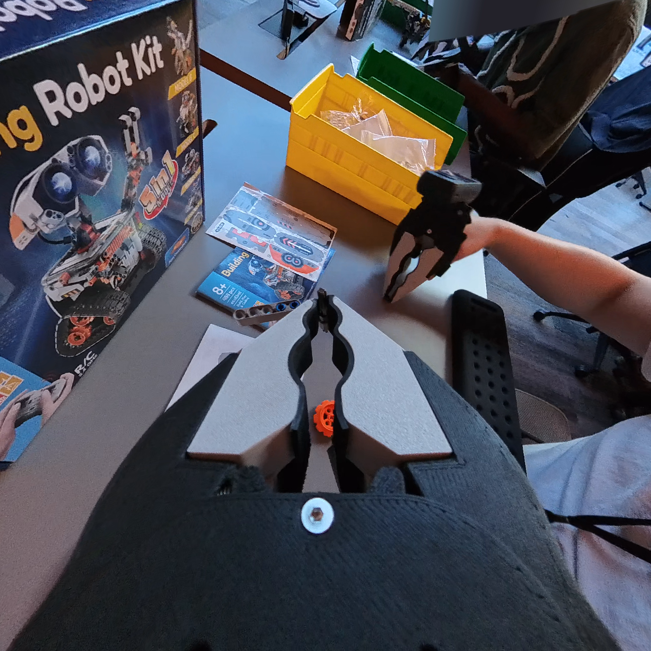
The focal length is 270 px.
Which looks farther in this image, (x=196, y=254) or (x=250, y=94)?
(x=250, y=94)

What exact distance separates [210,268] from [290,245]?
123 millimetres

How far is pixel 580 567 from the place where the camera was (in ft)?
0.991

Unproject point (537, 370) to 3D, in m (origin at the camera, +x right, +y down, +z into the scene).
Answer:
(1.206, 0.255, 1.553)

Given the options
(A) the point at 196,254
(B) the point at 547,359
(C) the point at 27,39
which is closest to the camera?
(C) the point at 27,39

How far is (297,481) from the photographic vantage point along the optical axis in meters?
0.278

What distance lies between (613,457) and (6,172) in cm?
59.5

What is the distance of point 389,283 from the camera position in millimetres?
415

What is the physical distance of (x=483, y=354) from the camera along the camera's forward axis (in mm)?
423

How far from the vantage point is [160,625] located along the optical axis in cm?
3.9

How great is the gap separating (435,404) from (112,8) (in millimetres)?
263

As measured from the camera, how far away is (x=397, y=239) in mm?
408

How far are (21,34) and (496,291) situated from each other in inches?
81.32

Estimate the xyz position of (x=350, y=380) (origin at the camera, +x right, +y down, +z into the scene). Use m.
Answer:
(0.008, 0.017, 0.084)

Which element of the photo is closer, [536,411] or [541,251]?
[541,251]

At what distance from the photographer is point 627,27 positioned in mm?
643

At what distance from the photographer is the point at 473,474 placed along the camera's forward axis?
6.0cm

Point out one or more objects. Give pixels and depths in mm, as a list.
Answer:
- orange gear [324, 418]: 313 mm
- yellow bin [352, 165]: 459 mm
- large blue box [88, 193]: 178 mm
- green bin [415, 84]: 715 mm
- sticker sheet [271, 229]: 418 mm
- blue booklet [243, 278]: 362 mm
